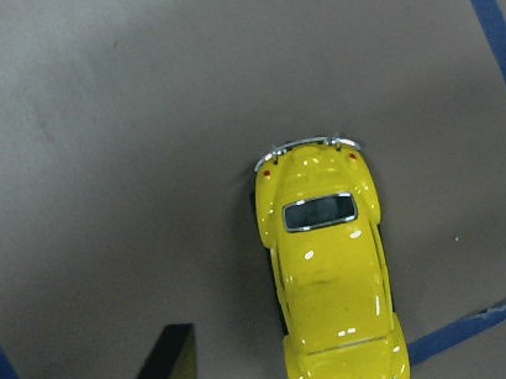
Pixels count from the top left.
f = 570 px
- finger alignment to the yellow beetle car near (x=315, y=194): 0.014 m left, then 0.033 m up
